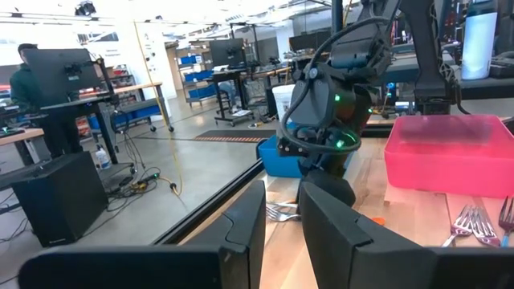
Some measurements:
### Give me the side offset to the silver fork at (461, 229), measured from the fingertips. In millimetres, please. Positive means right.
253

### In the direction the gripper is pointing, how far off is the silver fork at (461, 229)? In millimetres, please.
184

### Report the silver fork at (461, 229)'s offset above or below the gripper's aim line in the gripper's frame. In millimetres, please. Positive means down.
160

